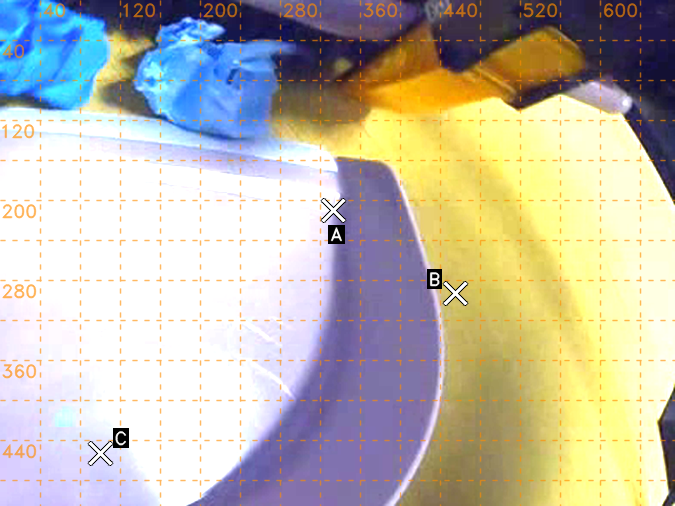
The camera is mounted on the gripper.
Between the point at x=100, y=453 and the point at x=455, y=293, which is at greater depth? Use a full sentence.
Of the point at x=100, y=453 and the point at x=455, y=293, the one sitting further away is the point at x=455, y=293.
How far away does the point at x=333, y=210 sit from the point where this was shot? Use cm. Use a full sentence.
Looking through the camera, the point at x=333, y=210 is about 21.1 centimeters away.
